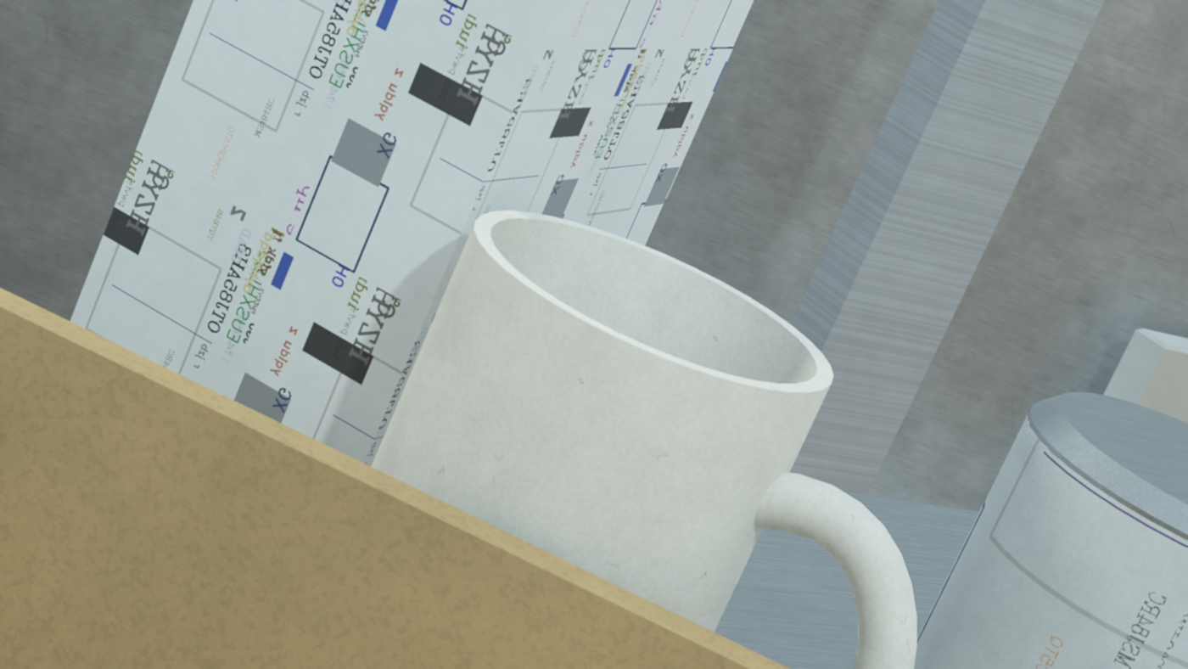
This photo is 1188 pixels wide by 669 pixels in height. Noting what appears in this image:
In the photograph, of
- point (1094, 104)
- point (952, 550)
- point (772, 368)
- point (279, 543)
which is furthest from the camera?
point (1094, 104)

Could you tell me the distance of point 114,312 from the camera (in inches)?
20.65

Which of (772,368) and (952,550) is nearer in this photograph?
(772,368)

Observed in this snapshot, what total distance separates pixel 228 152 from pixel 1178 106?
2391 mm

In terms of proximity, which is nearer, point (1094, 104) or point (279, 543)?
point (279, 543)

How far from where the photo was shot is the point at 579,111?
51.5 centimetres

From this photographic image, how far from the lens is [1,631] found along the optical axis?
460 millimetres

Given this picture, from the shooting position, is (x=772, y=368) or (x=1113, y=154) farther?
(x=1113, y=154)

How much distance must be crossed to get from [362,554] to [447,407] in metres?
0.030

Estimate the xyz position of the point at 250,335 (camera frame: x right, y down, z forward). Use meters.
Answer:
(-0.064, 0.000, 0.513)

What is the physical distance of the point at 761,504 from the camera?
1.527ft

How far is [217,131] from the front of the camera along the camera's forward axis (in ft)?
1.679

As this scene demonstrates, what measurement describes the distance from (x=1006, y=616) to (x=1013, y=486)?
0.025 meters

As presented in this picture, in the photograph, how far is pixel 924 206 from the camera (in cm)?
196.1

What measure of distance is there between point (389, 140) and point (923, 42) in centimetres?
147.5

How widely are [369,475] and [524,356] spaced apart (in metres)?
0.032

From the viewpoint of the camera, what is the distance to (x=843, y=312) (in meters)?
1.966

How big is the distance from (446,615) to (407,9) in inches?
4.54

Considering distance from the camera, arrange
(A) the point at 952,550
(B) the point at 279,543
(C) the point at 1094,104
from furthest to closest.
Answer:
1. (C) the point at 1094,104
2. (A) the point at 952,550
3. (B) the point at 279,543

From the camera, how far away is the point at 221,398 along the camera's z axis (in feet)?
1.478

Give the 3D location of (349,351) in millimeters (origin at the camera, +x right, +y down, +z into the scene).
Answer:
(-45, 3, 505)

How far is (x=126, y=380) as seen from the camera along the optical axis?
446 mm

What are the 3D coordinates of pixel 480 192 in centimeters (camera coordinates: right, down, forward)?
(-2.0, -2.5, 49.2)
